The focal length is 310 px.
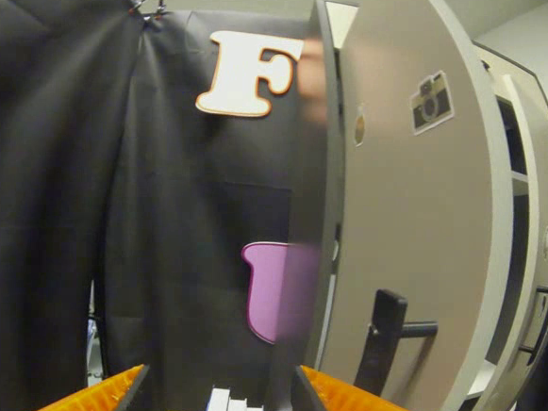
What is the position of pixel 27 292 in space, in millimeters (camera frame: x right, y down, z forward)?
(-383, 147, 337)

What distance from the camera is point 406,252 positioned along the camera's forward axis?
206mm

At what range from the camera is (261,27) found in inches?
29.08

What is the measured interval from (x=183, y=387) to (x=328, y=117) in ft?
2.508

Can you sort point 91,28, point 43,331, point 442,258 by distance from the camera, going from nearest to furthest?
point 442,258
point 43,331
point 91,28

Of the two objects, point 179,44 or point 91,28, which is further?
point 179,44

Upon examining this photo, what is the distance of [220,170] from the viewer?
2.278 ft

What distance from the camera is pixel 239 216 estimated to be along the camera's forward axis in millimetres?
694

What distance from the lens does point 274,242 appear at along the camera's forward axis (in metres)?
0.697

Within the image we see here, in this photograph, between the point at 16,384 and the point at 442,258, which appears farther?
the point at 16,384

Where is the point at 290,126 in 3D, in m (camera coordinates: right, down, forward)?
(0.046, -0.220, 0.721)

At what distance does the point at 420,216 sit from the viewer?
19.4cm

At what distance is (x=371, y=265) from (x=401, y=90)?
17.8cm

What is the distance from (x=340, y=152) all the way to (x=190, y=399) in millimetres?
756

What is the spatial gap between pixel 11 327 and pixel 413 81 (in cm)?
59.4

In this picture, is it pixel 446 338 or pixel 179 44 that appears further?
pixel 179 44

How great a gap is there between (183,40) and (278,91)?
0.328m

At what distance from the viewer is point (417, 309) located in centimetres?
17.3

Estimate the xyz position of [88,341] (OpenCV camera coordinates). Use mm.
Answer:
(-425, 355, 534)

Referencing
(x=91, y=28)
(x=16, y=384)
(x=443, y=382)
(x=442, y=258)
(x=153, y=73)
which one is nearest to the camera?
(x=443, y=382)

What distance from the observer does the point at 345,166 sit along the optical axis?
1.182ft

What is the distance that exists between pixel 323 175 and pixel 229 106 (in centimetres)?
42.6

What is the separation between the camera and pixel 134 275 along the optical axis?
606 mm
